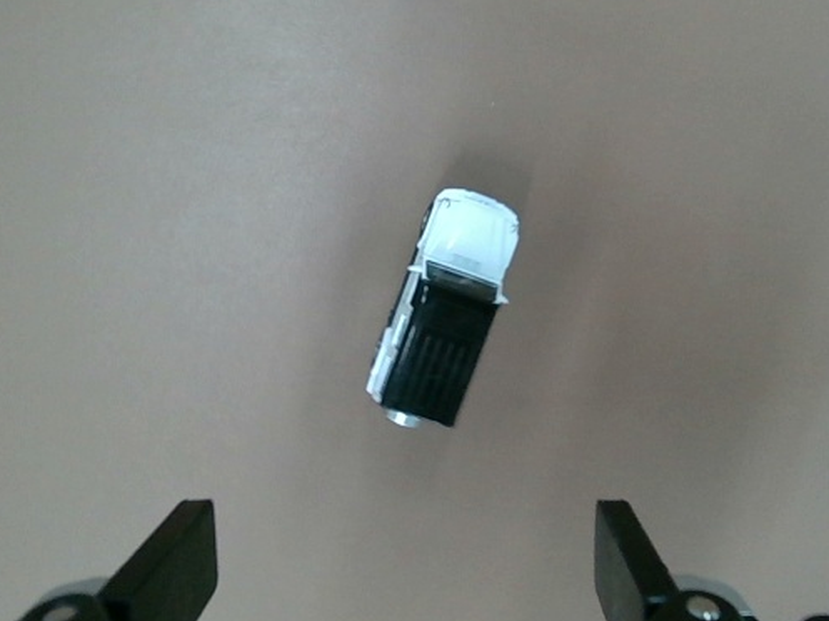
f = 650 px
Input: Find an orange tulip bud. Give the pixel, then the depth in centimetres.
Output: can't see any orange tulip bud
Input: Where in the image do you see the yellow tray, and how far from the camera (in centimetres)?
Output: yellow tray not found
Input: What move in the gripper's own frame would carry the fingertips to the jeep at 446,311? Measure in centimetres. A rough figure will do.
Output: right 1 cm, then up 2 cm, then forward 18 cm
